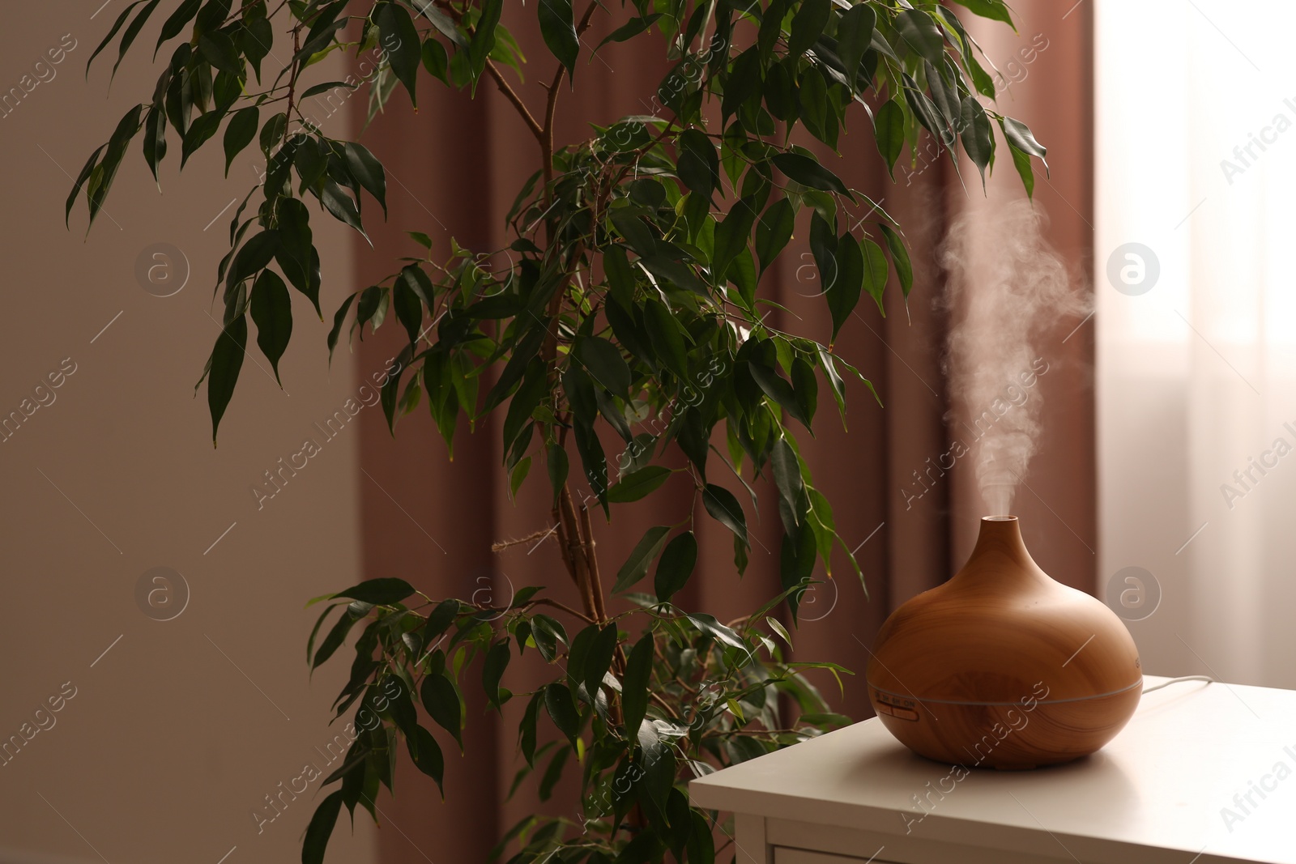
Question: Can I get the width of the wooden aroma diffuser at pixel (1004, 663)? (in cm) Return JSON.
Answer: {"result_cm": 16.5}

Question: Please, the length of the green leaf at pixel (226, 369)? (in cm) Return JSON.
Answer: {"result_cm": 8.1}

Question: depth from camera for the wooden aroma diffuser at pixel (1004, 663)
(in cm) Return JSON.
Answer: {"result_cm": 112.3}

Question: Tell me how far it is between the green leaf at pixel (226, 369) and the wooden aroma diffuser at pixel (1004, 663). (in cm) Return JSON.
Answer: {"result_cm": 50.6}

